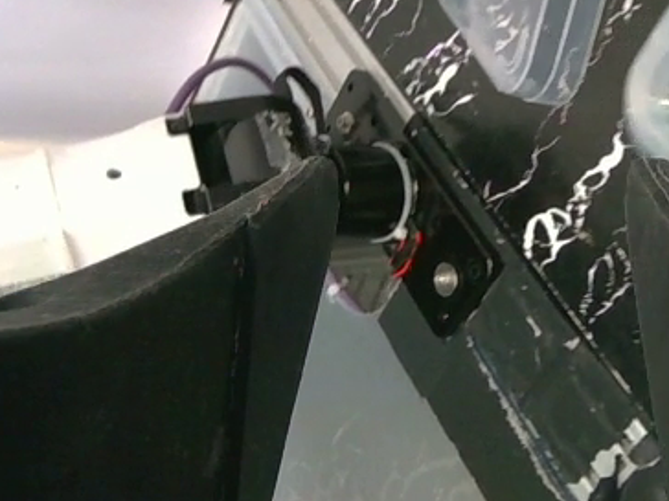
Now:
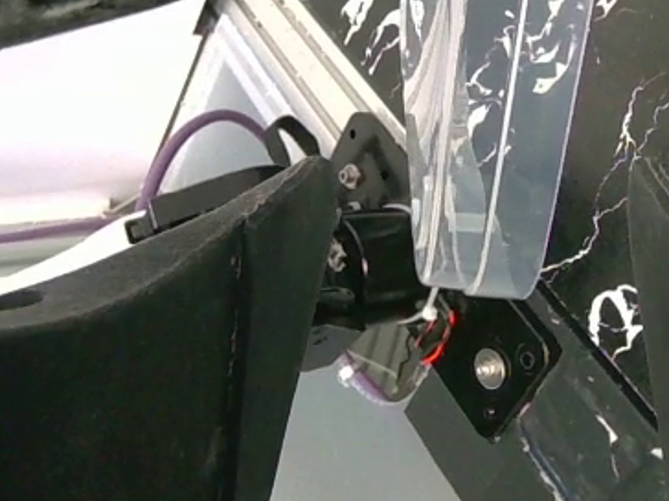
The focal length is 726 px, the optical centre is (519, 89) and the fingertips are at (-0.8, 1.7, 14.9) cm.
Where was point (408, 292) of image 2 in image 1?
[385, 215]
